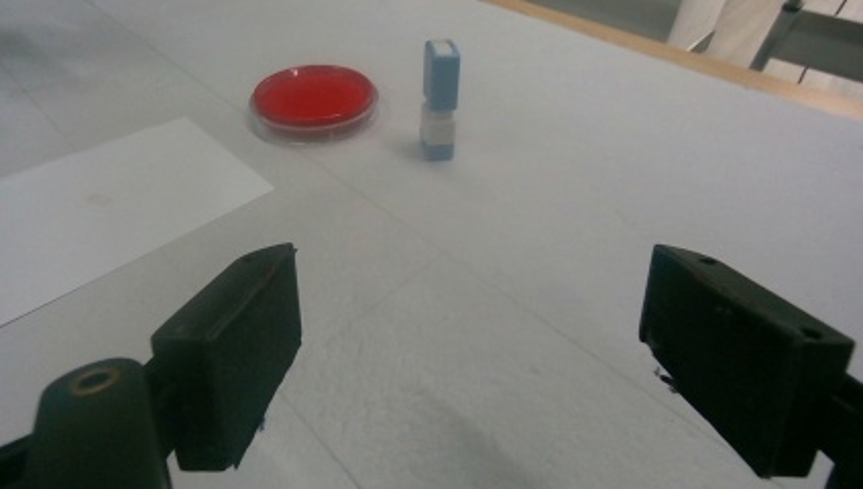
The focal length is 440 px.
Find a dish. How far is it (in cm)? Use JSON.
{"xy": [314, 98], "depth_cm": 28.0}
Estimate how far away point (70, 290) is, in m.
0.184
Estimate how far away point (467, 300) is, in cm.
18.8
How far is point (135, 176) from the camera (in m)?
0.239
